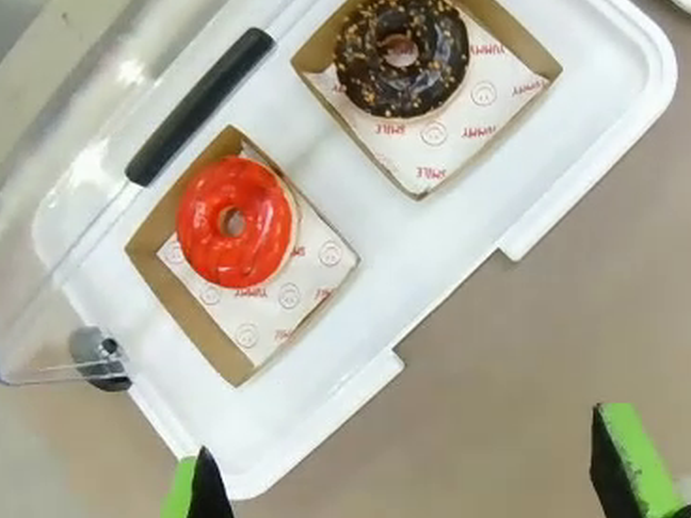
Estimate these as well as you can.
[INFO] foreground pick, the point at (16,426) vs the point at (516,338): The point at (516,338)
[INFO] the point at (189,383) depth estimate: 506 millimetres
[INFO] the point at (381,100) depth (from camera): 446 millimetres
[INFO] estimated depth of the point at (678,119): 419 millimetres
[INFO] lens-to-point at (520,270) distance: 450 millimetres
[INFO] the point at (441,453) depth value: 462 millimetres
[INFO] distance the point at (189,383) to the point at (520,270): 258 millimetres
